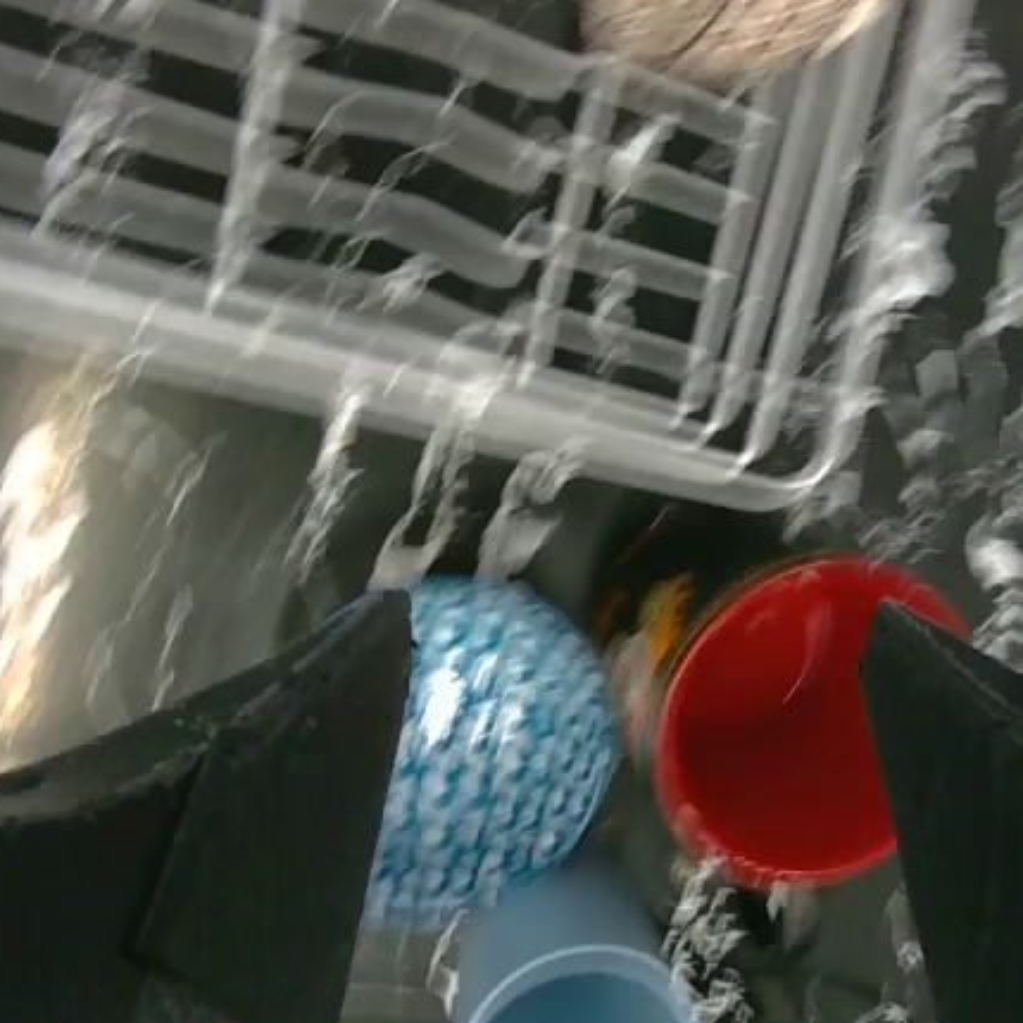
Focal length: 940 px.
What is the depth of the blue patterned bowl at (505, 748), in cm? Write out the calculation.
Actual size ≈ 10.9 cm
Edge pixels: (481, 904), (526, 591)
Size in pixels = √((526 - 481)² + (904 - 591)²) = 316 px
Distance = focal length × actual size / size in pixels = 940 × 10.9 / 316 = 32.4 cm
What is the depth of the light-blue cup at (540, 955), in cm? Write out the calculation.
Actual size ≈ 6.9 cm
Edge pixels: (460, 955), (657, 955)
Size in pixels = 657 - 460 = 197 px
Distance = focal length × actual size / size in pixels = 940 × 6.9 / 197 = 32.9 cm
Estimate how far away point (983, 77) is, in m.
0.396
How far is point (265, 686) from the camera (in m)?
0.102
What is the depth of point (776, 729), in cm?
36.5
